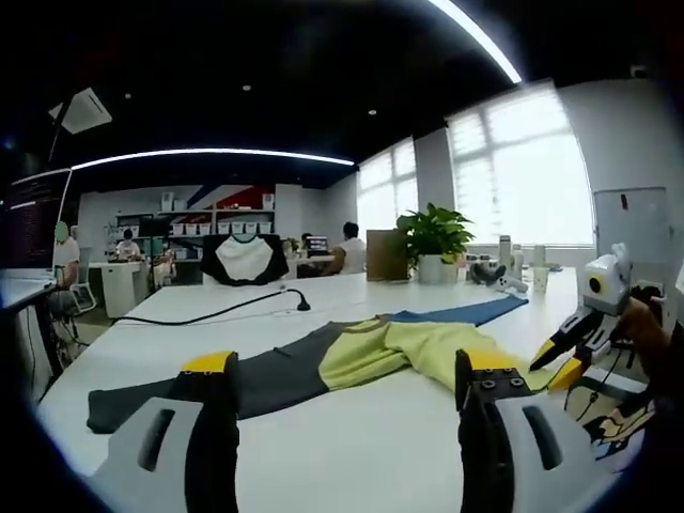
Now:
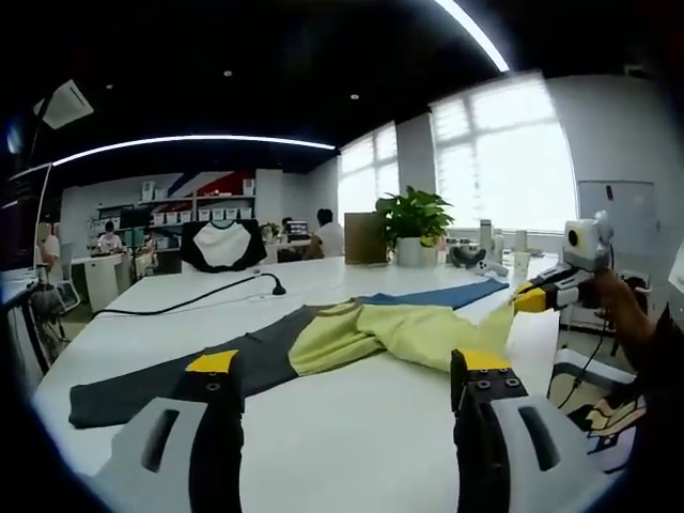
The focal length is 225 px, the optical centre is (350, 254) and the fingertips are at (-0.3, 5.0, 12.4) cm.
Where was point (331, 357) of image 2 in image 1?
[360, 373]
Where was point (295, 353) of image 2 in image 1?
[325, 368]
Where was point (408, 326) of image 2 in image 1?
[434, 343]
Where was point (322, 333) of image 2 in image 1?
[350, 350]
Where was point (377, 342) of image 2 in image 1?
[405, 358]
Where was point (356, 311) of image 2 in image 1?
[383, 328]
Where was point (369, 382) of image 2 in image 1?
[397, 396]
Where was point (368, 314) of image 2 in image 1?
[395, 331]
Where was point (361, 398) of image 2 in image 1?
[390, 411]
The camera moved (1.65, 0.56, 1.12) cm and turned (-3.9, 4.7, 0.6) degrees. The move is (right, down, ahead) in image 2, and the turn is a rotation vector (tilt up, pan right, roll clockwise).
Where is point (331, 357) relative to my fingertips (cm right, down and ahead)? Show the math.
Same point in image 1: (360, 373)
Lens distortion: too large to triangulate
Depth ~ 25.7 cm
Right of the camera ~ -2.2 cm
Down from the camera ~ 12.8 cm
Offset = (right, down, depth) - fingertips = (-2.2, 12.8, 25.7) - (-0.3, 5.0, 12.4) = (-1.9, 7.8, 13.3) cm
Between the fingers? no
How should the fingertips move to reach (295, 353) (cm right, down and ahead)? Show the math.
Same point in image 1: (325, 368)
Lens distortion: too large to triangulate
Depth ~ 26.4 cm
Right of the camera ~ -7.0 cm
Down from the camera ~ 12.8 cm
Offset = (right, down, depth) - fingertips = (-7.0, 12.8, 26.4) - (-0.3, 5.0, 12.4) = (-6.7, 7.8, 14.0) cm
Between the fingers? no
